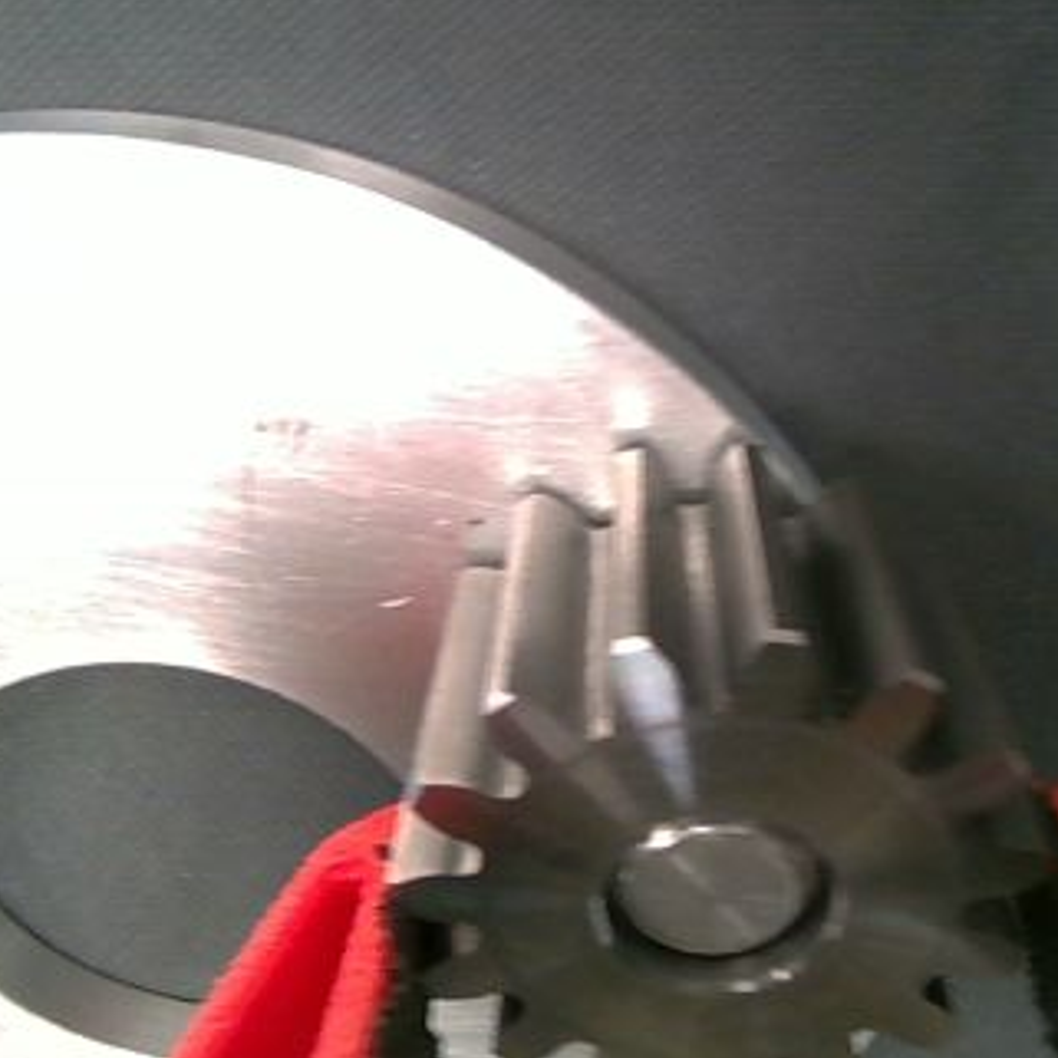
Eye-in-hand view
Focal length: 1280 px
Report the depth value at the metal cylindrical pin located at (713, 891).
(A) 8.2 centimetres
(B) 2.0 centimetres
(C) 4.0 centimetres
A
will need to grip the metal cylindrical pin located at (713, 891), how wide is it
1.3 centimetres
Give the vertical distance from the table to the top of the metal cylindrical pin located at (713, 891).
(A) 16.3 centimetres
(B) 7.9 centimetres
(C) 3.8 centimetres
C
